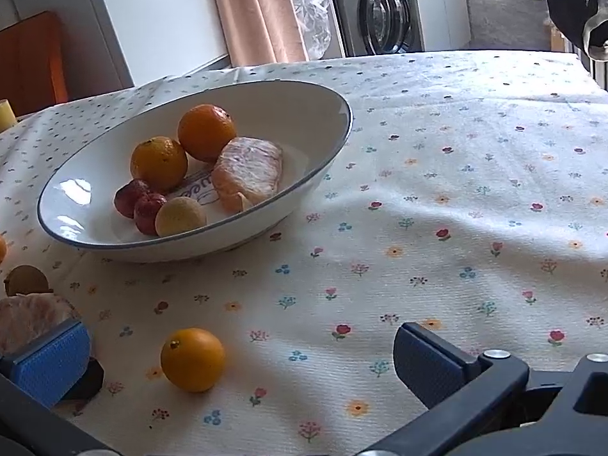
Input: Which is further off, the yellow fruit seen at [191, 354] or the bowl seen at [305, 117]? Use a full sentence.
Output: Given the yellow fruit seen at [191, 354] and the bowl seen at [305, 117], the farther one from the lens is the bowl.
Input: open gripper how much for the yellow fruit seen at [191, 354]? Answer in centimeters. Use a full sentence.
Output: The yellow fruit seen at [191, 354] is approximately 2.5 centimetres in width.
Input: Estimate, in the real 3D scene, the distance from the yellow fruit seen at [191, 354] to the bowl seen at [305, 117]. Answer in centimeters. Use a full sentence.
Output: The distance of the yellow fruit seen at [191, 354] from the bowl seen at [305, 117] is about 19.7 centimetres.
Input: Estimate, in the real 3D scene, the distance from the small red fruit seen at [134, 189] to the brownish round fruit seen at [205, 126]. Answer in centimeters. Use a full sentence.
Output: Taking depth into account, the small red fruit seen at [134, 189] and the brownish round fruit seen at [205, 126] are 6.8 centimetres apart.
